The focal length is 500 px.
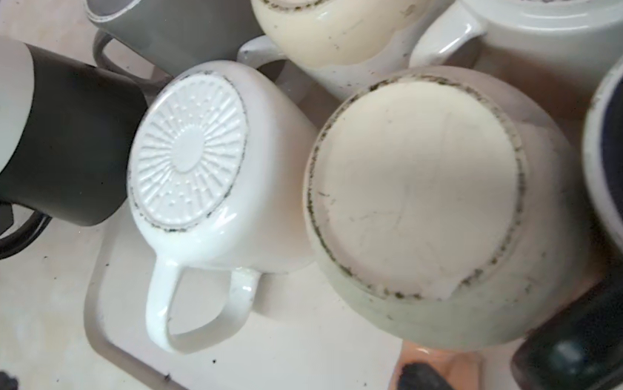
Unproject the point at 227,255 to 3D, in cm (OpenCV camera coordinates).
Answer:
(-3.8, 2.4, 21.9)

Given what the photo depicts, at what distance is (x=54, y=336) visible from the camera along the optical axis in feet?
1.23

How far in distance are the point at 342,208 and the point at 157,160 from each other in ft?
0.34

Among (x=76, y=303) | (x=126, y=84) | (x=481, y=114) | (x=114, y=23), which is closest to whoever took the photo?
(x=481, y=114)

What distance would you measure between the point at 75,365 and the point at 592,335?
32.9cm

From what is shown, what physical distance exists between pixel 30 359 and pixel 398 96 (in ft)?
1.19

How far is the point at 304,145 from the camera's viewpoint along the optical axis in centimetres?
22.3

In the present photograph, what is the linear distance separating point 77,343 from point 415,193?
0.30 m

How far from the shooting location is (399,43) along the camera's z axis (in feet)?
0.71

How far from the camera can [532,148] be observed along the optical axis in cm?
15.5

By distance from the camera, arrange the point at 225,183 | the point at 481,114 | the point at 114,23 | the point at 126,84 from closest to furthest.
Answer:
1. the point at 481,114
2. the point at 225,183
3. the point at 114,23
4. the point at 126,84

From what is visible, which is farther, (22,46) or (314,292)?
(314,292)

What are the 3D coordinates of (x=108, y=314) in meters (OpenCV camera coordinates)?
(-0.146, 0.079, 0.350)

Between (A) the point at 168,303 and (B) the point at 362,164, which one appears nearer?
(B) the point at 362,164

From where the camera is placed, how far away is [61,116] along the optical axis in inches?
9.14

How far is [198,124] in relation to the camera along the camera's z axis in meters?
0.23

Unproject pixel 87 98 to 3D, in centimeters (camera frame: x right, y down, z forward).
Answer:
(-12.0, -4.7, 24.5)

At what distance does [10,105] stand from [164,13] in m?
0.09

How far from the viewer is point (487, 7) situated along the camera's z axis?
0.604 feet

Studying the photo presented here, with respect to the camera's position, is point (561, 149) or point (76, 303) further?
point (76, 303)

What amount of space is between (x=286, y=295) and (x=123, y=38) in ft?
0.53

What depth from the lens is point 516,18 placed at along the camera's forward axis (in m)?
0.18

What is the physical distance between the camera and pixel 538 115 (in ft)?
0.54
